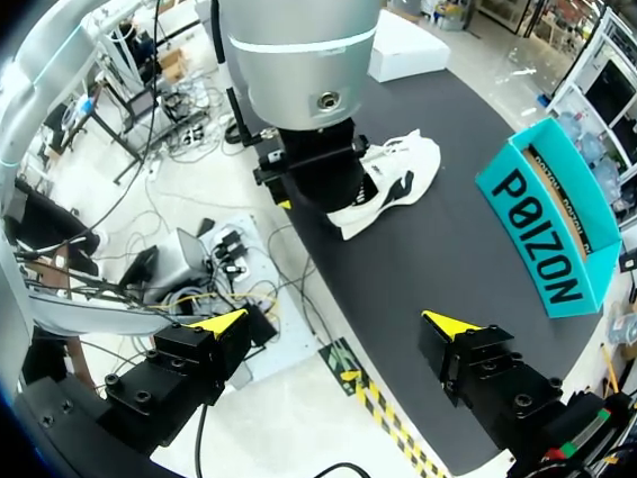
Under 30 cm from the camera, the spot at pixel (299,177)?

yes

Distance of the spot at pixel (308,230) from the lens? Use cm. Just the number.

45.9

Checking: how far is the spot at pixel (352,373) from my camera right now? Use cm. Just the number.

104.2

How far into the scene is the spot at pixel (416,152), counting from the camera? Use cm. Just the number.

40.5

